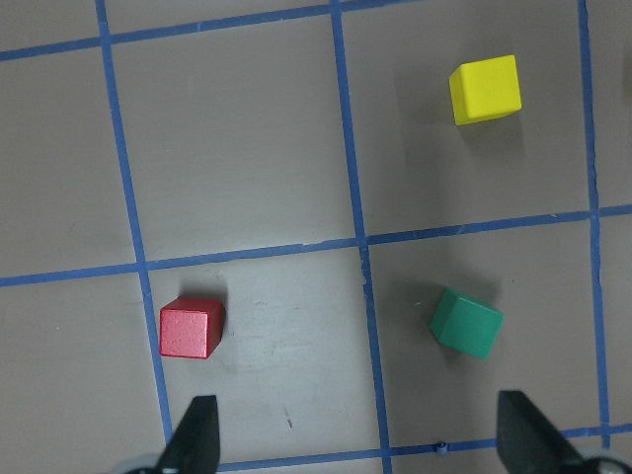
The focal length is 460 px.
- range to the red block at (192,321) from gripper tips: 32.5 cm
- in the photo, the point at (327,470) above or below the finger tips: below
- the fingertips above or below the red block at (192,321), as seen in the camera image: below
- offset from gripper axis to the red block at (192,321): 14.0 cm left, 5.7 cm down
